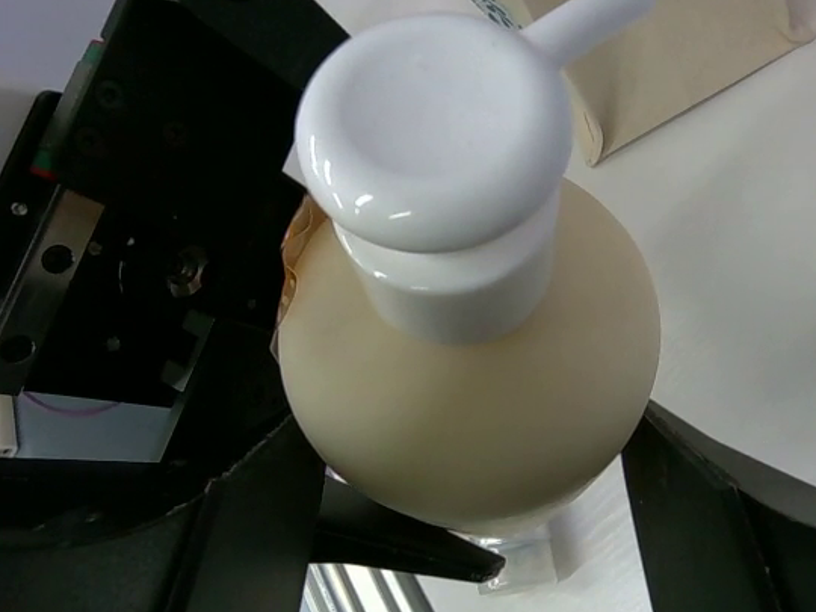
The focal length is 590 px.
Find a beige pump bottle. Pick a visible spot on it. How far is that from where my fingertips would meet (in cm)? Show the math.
Where the fingertips would meet: pixel (473, 405), depth ≈ 14.9 cm
Beige pump bottle: pixel (469, 340), depth ≈ 9.1 cm
Forward = object depth - fingertip depth = 9.1 - 14.9 = -5.8 cm
Right of the fingertips ≈ 0.0 cm
Down from the fingertips ≈ -1.7 cm
Straight-line distance = sqrt(forward^2 + right^2 + down^2) = sqrt((-5.8)^2 + 0.0^2 + (-1.7)^2) = 6.0 cm
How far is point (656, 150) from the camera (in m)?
0.388
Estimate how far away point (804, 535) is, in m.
0.063
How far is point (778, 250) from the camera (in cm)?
33.4
